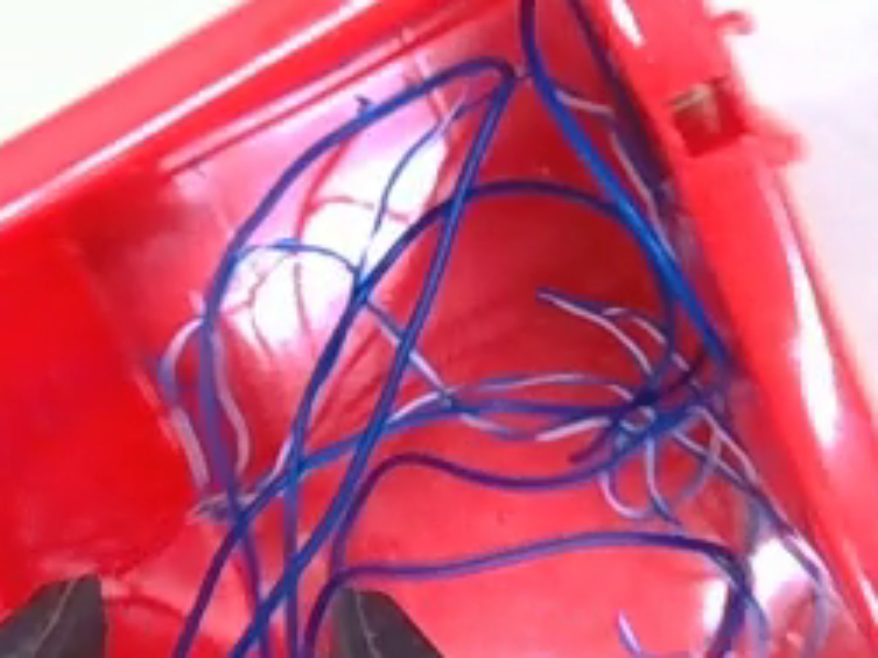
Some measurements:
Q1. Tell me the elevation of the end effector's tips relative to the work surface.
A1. about 9.9 cm

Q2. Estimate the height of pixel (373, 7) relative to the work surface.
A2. about 7.6 cm

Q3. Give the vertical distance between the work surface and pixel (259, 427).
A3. about 0.0 cm

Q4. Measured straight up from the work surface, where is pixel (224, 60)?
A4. about 7.5 cm

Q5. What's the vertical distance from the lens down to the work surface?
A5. about 23.1 cm

